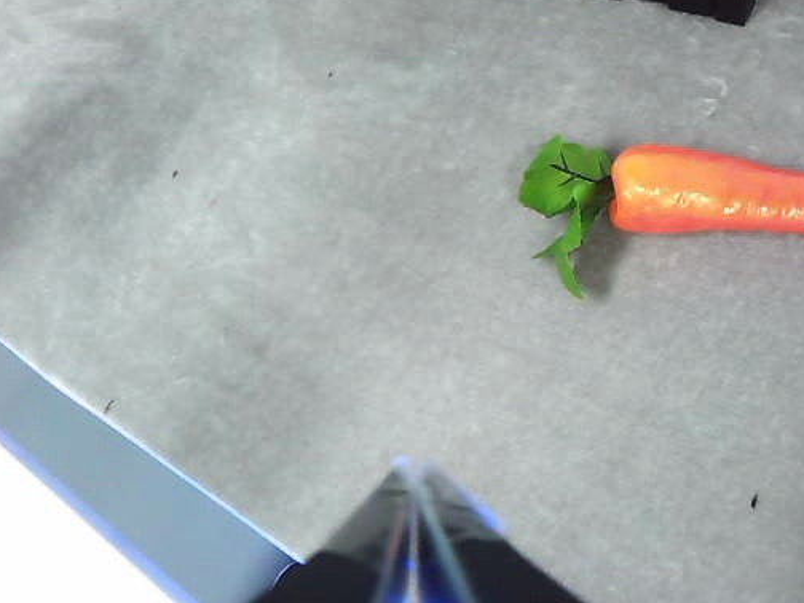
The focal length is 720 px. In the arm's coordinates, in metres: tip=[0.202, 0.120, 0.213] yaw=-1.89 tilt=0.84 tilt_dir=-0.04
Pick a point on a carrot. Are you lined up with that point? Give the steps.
Carrot: at (753, 193)
Spot straight below the gripper: (546, 594)
Error right in the image: about 0.105 m
Error up in the image: about 0.160 m
Image right, in the arm's axes = (cos(yaw), sin(yaw)) = (cos(-1.89), sin(-1.89)) = (-0.314, -0.949)
Image up, in the arm's axes = (-sin(yaw), cos(yaw)) = (0.949, -0.314)
Move = error right * image right + error up * image up = 0.105 * (-0.314, -0.949) + 0.160 * (0.949, -0.314) = (0.119, -0.150) m
New position = tip + move = (0.202, 0.120) + (0.119, -0.150) = (0.321, -0.030) m
Distance to move = sqrt(0.119^2 + (-0.150)^2) = 0.191 m
Lined up (within 0.02 m)? 0.191 >= 0.02, so no
